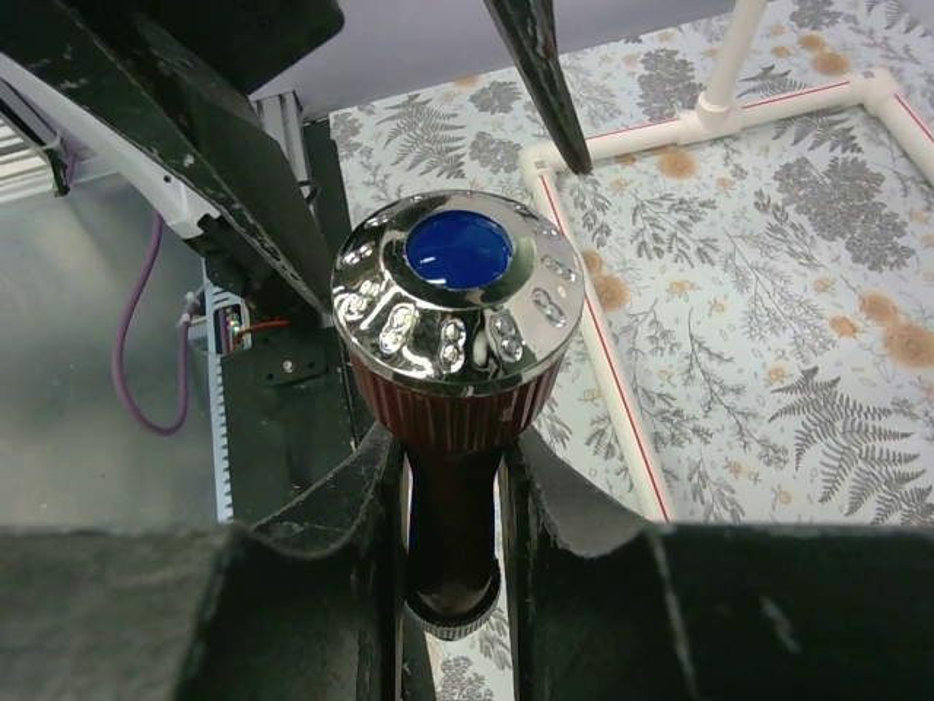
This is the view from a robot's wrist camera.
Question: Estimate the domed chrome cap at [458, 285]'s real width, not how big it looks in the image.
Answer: About 3.7 centimetres, judging by the image.

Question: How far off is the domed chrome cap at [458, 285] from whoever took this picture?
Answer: It's about 7.9 centimetres away.

